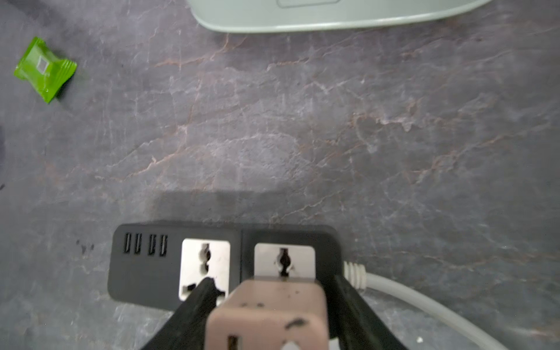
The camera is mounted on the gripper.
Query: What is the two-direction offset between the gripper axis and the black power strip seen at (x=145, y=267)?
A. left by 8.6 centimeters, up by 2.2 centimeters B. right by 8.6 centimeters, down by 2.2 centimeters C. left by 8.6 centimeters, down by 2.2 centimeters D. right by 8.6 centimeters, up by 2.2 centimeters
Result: C.
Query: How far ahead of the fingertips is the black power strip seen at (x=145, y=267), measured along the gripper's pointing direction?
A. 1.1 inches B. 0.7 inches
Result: A.
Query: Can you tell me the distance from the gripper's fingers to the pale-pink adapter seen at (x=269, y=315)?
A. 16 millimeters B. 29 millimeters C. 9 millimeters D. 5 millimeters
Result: B.
